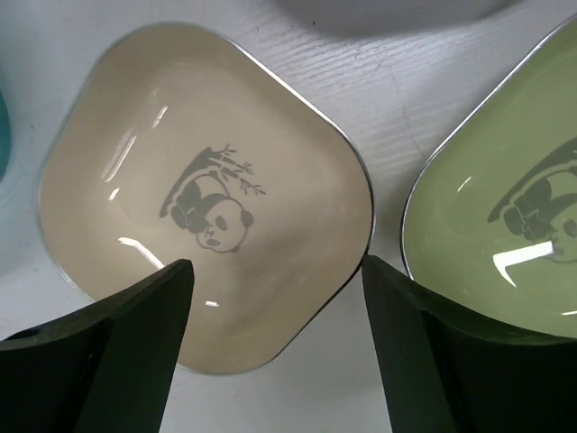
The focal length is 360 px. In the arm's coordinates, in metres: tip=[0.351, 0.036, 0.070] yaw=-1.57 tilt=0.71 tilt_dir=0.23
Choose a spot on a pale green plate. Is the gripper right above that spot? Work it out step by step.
Pale green plate: at (505, 244)
Spot straight below the gripper: (295, 240)
Gap right in the image ≈ 0.103 m
Gap up in the image ≈ 0.003 m
Image right, in the arm's axes = (cos(yaw), sin(yaw)) = (cos(-1.57), sin(-1.57)) = (0.001, -1.000)
Image up, in the arm's axes = (-sin(yaw), cos(yaw)) = (1.000, 0.001)
Move = gap right × image right + gap up × image up = 0.103 × (0.001, -1.000) + 0.003 × (1.000, 0.001) = (0.003, -0.103) m
Goal = tip + move = (0.351, 0.036) + (0.003, -0.103) = (0.354, -0.067) m
Distance to move = √(0.003² + (-0.103)²) = 0.103 m
Lined up (within 0.02 m)? 0.103 ≥ 0.02, so no
